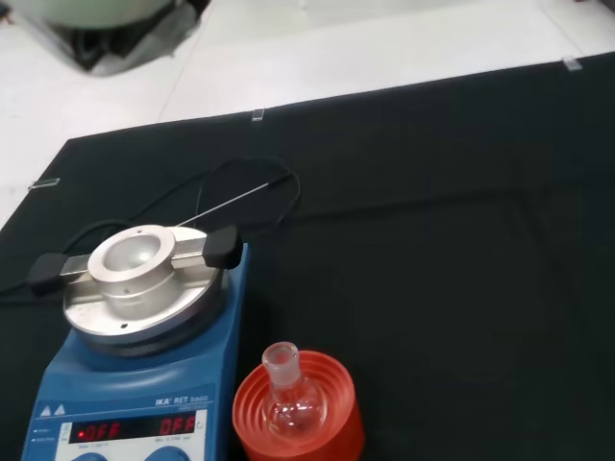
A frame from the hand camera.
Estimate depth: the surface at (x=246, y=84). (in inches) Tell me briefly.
Looking through the camera, the surface at (x=246, y=84) is about 108.6in away.
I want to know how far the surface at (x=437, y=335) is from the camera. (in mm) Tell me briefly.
Relative to the camera, the surface at (x=437, y=335) sits at a depth of 526mm.
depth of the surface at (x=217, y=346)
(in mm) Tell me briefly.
The surface at (x=217, y=346) has a depth from the camera of 485mm.
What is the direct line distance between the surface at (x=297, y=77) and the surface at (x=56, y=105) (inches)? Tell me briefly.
The estimated distance from the surface at (x=56, y=105) to the surface at (x=297, y=77) is 48.3in.
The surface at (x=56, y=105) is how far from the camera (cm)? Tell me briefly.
The camera is separated from the surface at (x=56, y=105) by 294.5cm.
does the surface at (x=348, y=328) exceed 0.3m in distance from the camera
yes
